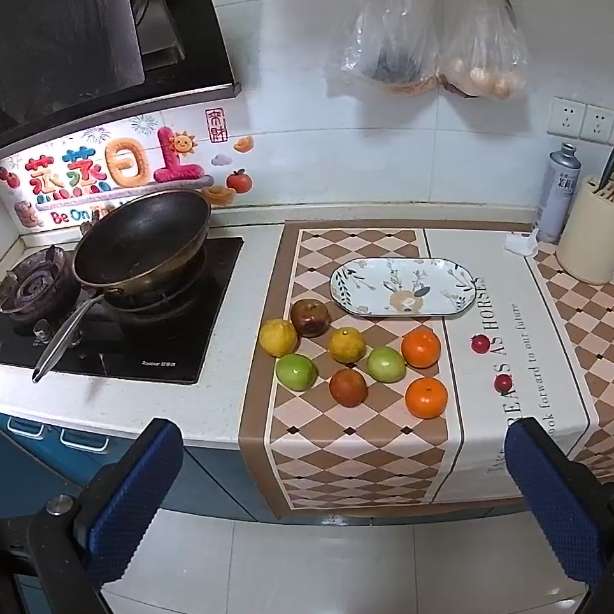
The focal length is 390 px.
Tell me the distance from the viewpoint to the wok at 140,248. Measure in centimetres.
78.5 centimetres
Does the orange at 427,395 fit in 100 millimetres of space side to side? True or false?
True
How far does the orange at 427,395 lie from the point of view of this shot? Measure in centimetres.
55.8 centimetres
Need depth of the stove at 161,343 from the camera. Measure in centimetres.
68.2 centimetres
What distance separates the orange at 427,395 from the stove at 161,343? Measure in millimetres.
488 millimetres
